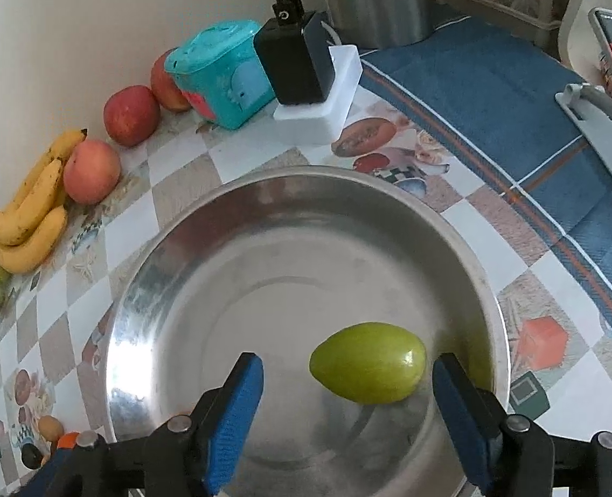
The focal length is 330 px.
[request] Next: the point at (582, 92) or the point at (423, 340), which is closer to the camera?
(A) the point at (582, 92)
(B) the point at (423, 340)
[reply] B
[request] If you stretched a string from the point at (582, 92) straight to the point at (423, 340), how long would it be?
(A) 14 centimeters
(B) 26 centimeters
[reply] B
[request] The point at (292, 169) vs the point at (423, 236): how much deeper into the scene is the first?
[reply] 4 centimeters
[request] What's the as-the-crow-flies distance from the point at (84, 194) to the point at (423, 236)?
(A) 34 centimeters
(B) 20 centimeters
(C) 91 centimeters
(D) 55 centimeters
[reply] A
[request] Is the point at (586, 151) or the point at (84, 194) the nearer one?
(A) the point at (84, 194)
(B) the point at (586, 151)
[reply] B
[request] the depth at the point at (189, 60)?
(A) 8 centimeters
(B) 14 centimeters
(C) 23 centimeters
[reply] C
